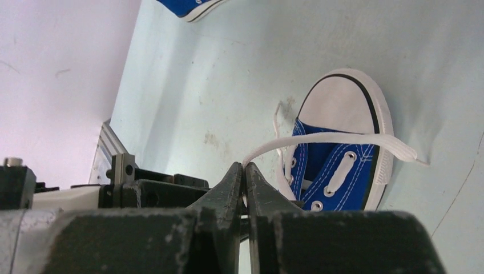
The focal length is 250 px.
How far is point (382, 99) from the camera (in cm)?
19.7
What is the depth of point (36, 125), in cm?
59.9
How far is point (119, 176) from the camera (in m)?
0.139
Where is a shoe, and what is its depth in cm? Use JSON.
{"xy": [333, 170], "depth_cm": 20.0}
